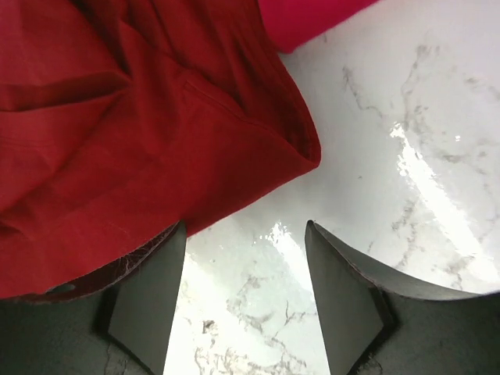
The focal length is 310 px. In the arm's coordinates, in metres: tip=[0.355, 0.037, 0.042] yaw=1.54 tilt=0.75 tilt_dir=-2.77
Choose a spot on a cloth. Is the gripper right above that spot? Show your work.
Cloth: pixel (153, 113)
Going straight down, the gripper lands at: (259, 217)
Gap right in the picture ~ -0.051 m
Gap up in the picture ~ 0.056 m
Picture right, in the arm's axes = (cos(yaw), sin(yaw)) = (cos(1.54), sin(1.54)) = (0.031, 1.000)
Picture up, in the arm's axes = (-sin(yaw), cos(yaw)) = (-1.000, 0.031)
Move = gap right * picture right + gap up * picture up = -0.051 * (0.031, 1.000) + 0.056 * (-1.000, 0.031) = (-0.058, -0.049) m
Goal = tip + move = (0.355, 0.037) + (-0.058, -0.049) = (0.297, -0.012) m
Length of the move = sqrt((-0.058)**2 + (-0.049)**2) = 0.076 m
Lined up (within 0.02 m)? 0.076 >= 0.02, so no
